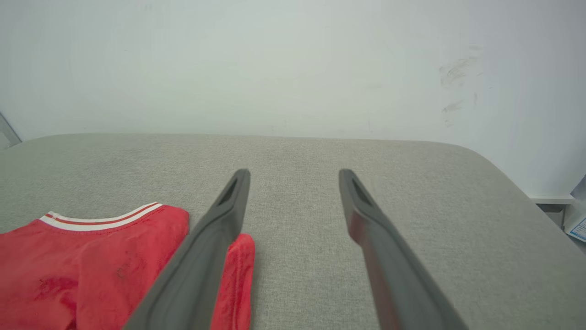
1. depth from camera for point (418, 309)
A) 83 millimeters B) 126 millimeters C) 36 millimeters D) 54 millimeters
D
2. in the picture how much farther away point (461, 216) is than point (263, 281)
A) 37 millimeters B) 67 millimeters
B
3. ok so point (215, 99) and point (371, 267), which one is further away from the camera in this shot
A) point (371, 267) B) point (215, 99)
B
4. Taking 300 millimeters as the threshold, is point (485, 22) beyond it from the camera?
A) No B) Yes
B
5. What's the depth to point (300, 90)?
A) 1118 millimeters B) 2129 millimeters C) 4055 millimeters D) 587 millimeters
D
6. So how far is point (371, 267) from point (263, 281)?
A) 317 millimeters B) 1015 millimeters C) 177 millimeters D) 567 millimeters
C
